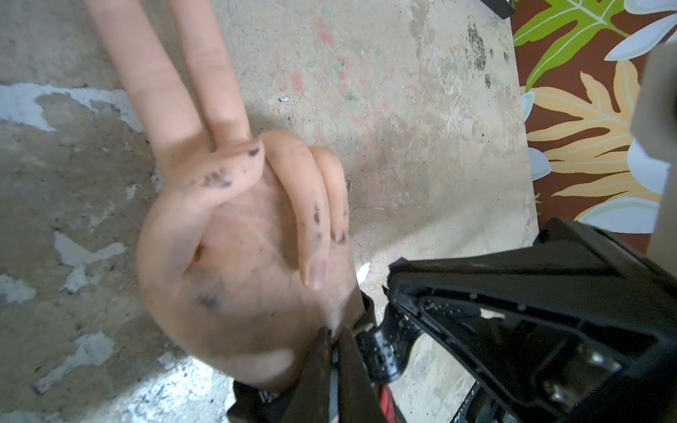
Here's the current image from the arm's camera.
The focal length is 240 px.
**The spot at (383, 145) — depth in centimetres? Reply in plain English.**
Depth: 20.5 centimetres.

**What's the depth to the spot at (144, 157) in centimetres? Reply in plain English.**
The depth is 10.9 centimetres.

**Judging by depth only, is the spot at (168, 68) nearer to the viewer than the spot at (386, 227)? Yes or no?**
Yes

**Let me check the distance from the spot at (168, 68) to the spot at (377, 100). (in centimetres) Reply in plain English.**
Approximately 15.9 centimetres.

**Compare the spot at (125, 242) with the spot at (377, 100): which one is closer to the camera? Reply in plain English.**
Going with the spot at (125, 242).

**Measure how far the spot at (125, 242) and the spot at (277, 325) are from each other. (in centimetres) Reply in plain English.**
roughly 7.8 centimetres

